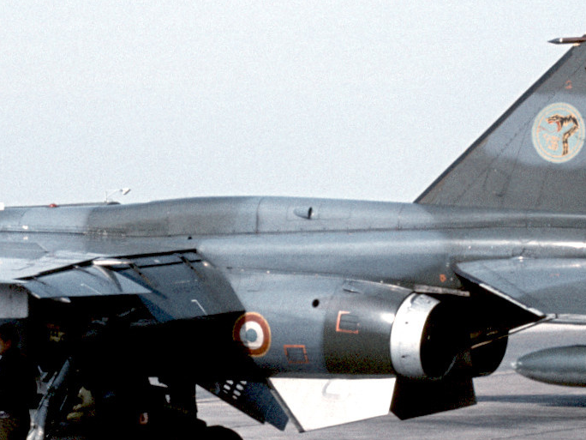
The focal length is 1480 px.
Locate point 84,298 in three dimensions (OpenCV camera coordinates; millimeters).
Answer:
(-1973, 744, 13935)

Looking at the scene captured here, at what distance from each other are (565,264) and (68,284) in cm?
444

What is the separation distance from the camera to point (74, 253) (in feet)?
50.5

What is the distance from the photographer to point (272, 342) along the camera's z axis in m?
14.1

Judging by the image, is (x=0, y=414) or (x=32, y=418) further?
(x=32, y=418)

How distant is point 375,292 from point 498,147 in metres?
1.97

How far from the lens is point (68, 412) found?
47.2 feet

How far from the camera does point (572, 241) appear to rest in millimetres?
13404

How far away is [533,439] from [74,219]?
8238 millimetres

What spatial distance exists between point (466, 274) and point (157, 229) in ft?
11.5

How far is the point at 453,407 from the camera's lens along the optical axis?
14414mm

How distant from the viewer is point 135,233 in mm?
15525

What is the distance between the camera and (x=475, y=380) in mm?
35266

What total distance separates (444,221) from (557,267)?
1.34 m

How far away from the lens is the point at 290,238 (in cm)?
1474

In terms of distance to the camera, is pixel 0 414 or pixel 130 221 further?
pixel 130 221

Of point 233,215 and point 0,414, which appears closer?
point 0,414

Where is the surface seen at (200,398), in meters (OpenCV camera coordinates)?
(-1.90, 3.66, 30.32)

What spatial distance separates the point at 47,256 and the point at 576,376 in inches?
542

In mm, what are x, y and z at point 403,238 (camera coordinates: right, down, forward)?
(1035, 181, 14190)

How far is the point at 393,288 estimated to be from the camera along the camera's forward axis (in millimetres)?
13860
